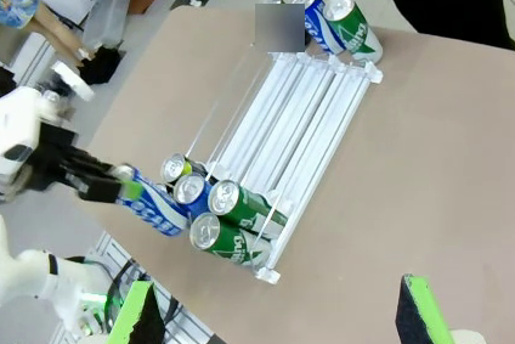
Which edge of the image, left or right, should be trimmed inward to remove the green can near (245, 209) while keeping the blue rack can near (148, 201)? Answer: Right.
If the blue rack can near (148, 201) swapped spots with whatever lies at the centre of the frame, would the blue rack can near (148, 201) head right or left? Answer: Right.
